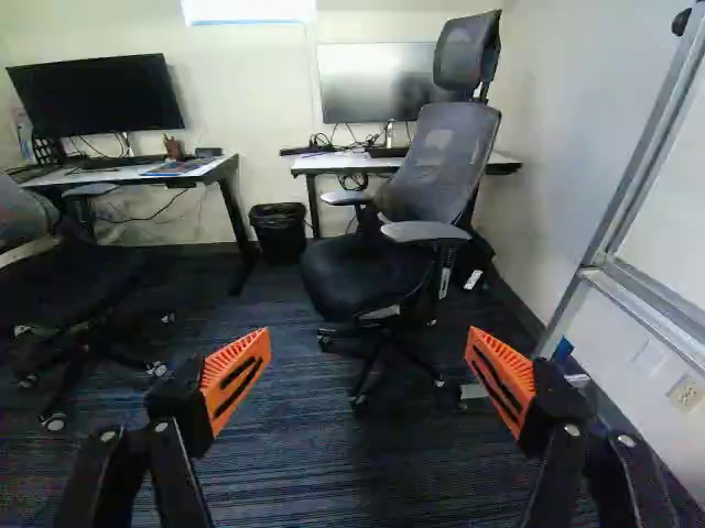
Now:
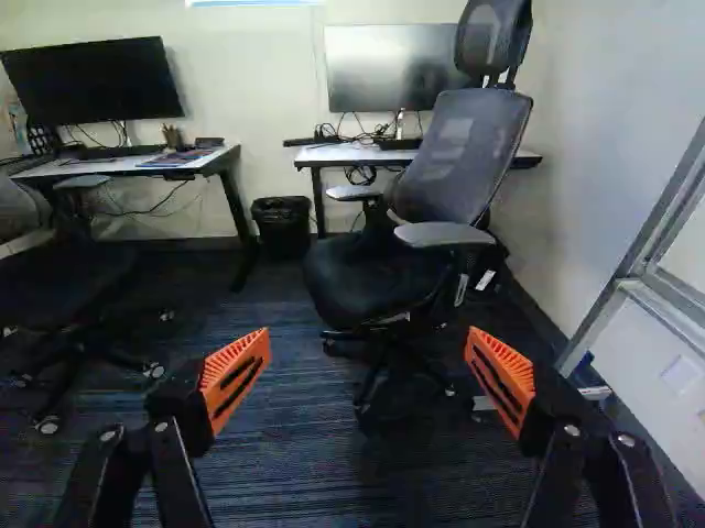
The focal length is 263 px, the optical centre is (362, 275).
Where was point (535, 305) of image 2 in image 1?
[521, 301]
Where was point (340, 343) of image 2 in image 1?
[336, 340]
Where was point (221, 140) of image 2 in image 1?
[220, 150]
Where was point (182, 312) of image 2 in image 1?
[182, 315]
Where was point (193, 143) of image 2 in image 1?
[193, 153]
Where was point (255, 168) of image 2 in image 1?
[252, 177]
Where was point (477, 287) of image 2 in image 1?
[466, 286]
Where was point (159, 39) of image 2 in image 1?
[161, 55]
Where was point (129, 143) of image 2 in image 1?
[131, 153]
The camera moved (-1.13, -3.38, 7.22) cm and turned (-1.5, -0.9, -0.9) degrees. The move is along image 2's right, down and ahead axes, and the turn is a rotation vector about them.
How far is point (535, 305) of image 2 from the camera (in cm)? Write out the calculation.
In image 1: (521, 301)
Lens distortion: small
Corrected for the turn = (521, 301) rotated by (1.5, 0.9, 0.9) degrees = (526, 297)
Parallax in x = 526 − 535 = -9 px, too small to triangulate
Estimated depth ≈ 141.7 cm
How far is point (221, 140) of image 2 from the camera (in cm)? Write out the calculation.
In image 1: (220, 150)
Lens distortion: small
Corrected for the turn = (220, 150) rotated by (1.5, 0.9, 0.9) degrees = (226, 140)
Parallax in x = 226 − 221 = 5 px, too small to triangulate
Estimated depth ≈ 164.7 cm
